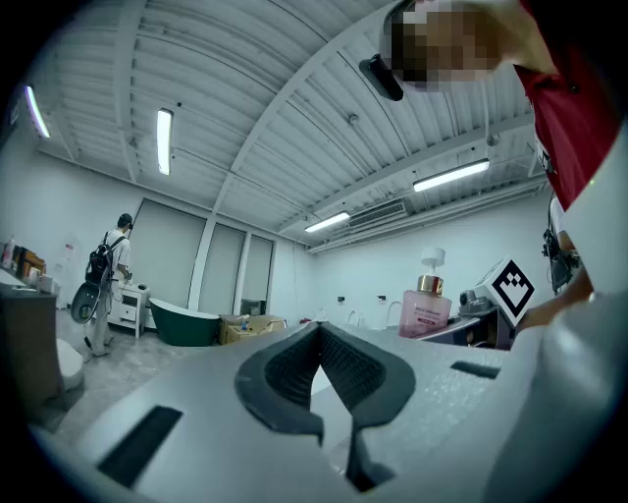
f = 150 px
How far apart, point to point, are the green tub near x=187, y=325 and the surface at x=243, y=268?
The distance is about 1.90 meters.
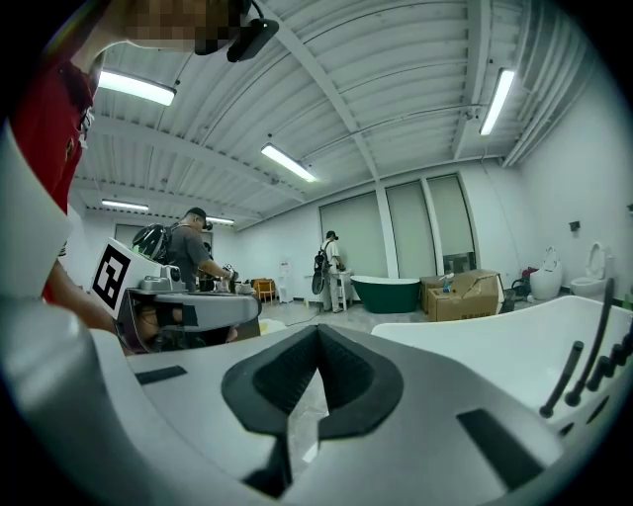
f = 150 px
How far apart, point to point, are the surface at x=402, y=208 and the green tub near x=387, y=294?
The distance is about 2.05 meters.
